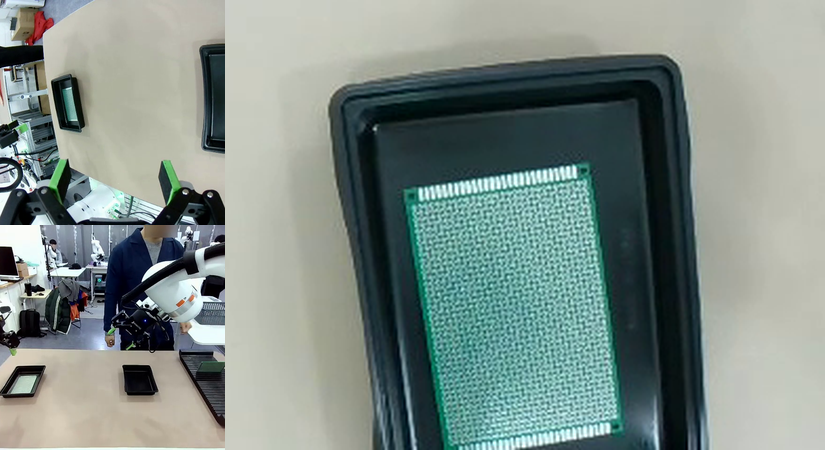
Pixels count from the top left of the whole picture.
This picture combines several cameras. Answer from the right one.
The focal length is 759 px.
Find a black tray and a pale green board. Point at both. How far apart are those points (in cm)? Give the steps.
Black tray: at (371, 327), depth ≈ 29.4 cm
Pale green board: at (510, 314), depth ≈ 32.4 cm
Gap in the image plane ≈ 5.7 cm
Depth gap = 32.4 - 29.4 = 3.0 cm
Distance = √(gap in the image plane² + depth gap²) = √(5.7² + 3.0²) = 6.4 cm
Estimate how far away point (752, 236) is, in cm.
32.0
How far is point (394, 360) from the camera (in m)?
0.313
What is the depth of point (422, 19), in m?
0.310
